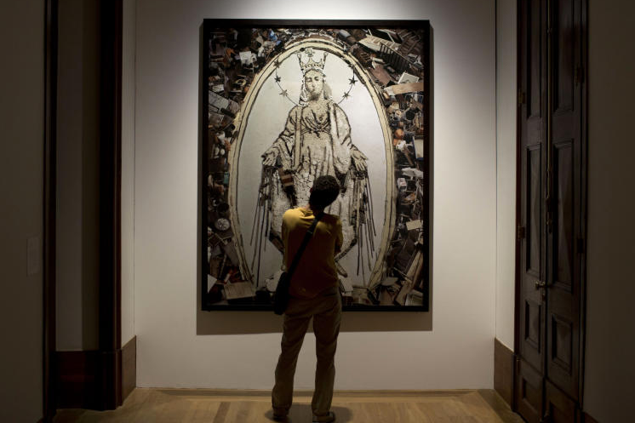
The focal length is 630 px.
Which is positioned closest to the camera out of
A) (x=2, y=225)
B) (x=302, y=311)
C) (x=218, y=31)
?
(x=2, y=225)

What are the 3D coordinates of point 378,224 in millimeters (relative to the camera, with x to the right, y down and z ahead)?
(408, 85, 4217)

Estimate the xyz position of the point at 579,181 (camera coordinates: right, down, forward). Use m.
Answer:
(1.23, -0.14, 2.96)

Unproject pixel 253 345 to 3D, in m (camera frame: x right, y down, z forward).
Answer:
(-0.43, 0.91, 4.26)

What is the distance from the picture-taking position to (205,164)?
418 cm

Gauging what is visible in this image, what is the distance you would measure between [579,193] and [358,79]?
1.77 metres

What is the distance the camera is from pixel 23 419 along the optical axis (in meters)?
2.52

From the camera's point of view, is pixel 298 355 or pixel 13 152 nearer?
pixel 13 152

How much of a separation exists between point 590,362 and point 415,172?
174 cm

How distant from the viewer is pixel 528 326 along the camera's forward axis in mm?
3697

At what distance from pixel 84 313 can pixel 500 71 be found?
3108 mm

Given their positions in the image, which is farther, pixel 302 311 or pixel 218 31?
pixel 218 31

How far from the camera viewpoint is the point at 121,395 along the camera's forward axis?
3925 mm

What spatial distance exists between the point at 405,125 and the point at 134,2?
2.00 meters

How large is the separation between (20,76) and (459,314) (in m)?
3.07

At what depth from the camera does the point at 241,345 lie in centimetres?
426

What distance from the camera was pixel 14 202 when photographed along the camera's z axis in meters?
2.42

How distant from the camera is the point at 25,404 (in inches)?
99.6

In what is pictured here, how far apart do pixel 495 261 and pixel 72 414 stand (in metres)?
2.86

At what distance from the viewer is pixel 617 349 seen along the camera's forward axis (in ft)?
8.62

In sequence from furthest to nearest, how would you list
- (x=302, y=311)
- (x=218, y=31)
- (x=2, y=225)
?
(x=218, y=31)
(x=302, y=311)
(x=2, y=225)

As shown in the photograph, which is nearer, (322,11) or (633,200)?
(633,200)

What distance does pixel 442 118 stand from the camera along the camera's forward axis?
4.26 meters
